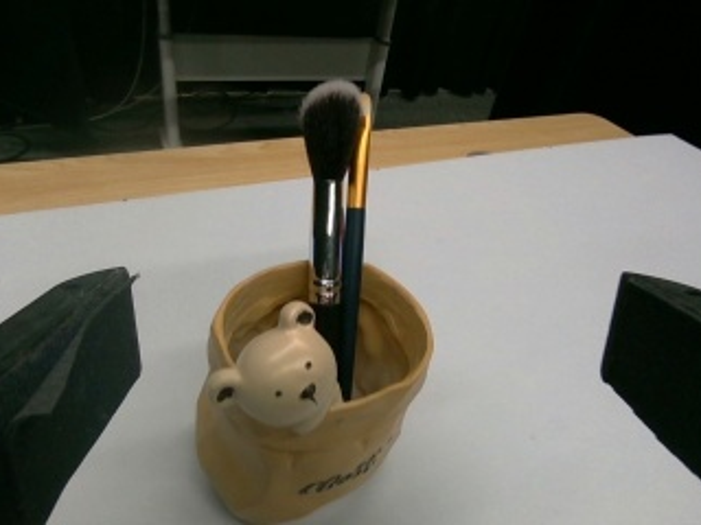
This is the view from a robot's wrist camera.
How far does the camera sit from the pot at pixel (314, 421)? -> 0.133 meters
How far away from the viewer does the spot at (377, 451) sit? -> 0.178 meters
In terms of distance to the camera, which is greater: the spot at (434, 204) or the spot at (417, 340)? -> The spot at (434, 204)
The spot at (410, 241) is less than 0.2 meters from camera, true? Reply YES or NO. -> NO
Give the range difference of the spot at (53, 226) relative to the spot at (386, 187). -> -0.098 meters
